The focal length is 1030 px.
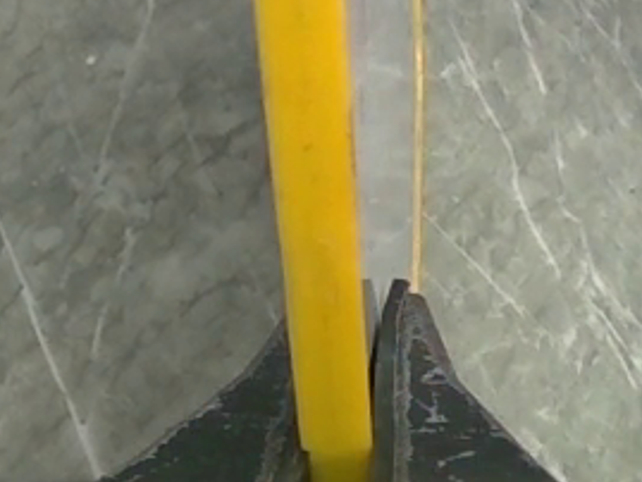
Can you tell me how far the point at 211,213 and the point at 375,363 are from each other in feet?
0.807

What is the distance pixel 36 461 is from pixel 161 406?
39 millimetres

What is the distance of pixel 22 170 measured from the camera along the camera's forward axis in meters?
0.322

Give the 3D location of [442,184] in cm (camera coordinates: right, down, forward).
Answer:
(5.0, -2.3, 41.7)

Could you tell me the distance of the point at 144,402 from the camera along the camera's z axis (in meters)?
0.306

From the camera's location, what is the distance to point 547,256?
0.429m

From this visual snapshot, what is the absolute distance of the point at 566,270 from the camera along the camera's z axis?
0.430 meters

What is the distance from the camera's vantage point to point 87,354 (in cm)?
30.4

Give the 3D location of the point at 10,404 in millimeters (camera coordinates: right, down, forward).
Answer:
(-82, 43, 286)

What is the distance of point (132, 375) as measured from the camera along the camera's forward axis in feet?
1.012

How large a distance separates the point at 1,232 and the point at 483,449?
0.246 m

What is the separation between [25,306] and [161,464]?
0.743ft

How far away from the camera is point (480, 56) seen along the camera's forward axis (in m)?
0.475

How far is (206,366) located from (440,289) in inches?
4.15

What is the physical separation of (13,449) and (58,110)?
0.113m

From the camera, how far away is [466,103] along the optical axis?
452 millimetres

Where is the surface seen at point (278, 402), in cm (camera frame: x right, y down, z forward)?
(-0.4, 1.5, 9.9)

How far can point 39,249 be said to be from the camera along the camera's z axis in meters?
0.313
